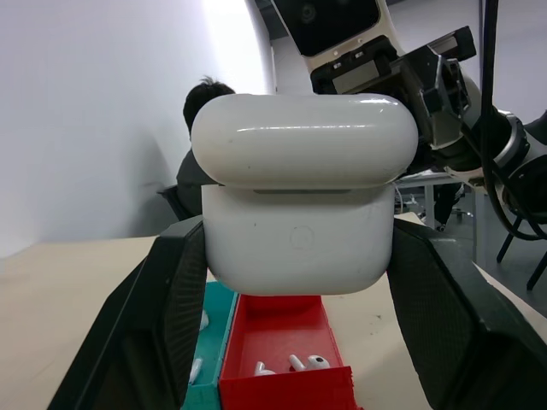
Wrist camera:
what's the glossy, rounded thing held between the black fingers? it looks like a charging case for wireless earbuds.
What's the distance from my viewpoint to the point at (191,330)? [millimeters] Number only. 76
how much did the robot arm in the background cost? can't tell from the photo
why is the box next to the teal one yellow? it's not yellow, it's red
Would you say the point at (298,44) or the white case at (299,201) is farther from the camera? point at (298,44)
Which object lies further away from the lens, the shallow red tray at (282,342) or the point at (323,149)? shallow red tray at (282,342)
